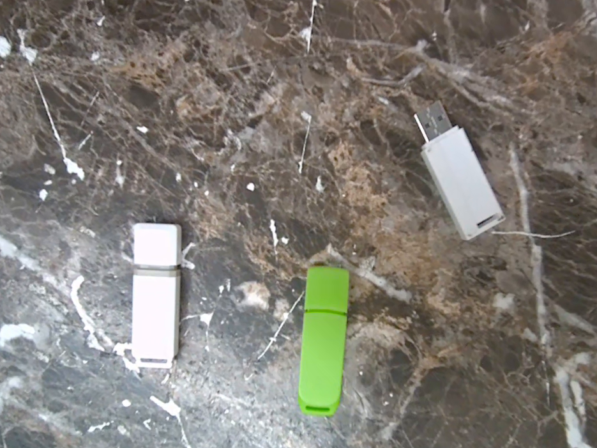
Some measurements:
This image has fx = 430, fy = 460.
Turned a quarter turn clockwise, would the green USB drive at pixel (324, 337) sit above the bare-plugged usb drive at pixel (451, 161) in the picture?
yes
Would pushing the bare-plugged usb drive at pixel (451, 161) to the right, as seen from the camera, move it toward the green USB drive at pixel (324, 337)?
no
